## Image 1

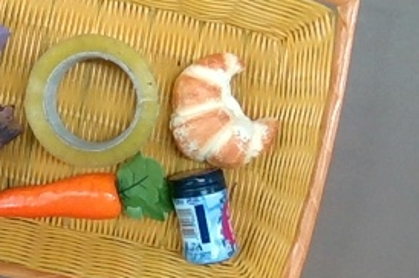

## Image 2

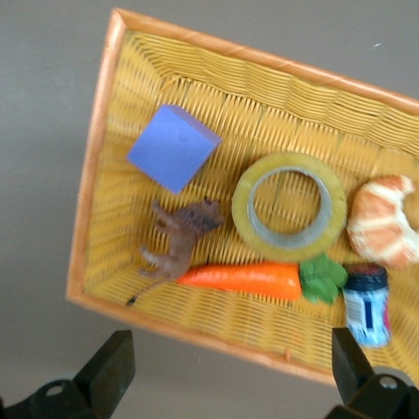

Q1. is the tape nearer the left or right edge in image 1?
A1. left

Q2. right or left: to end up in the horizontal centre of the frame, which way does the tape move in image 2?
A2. left

